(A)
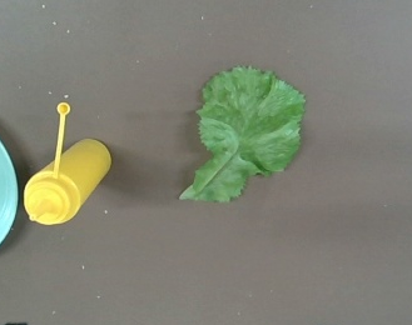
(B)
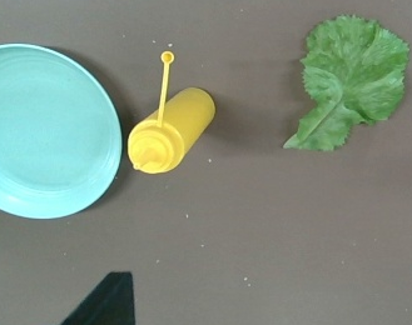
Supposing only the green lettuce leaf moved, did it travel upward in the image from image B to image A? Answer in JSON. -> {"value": "no"}
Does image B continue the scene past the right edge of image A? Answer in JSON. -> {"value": "no"}
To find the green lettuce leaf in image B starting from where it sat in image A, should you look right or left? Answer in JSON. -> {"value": "right"}
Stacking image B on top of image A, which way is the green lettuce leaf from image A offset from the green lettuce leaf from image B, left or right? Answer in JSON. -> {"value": "left"}
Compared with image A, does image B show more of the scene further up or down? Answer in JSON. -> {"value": "down"}
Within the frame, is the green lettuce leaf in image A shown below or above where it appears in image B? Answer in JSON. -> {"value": "below"}
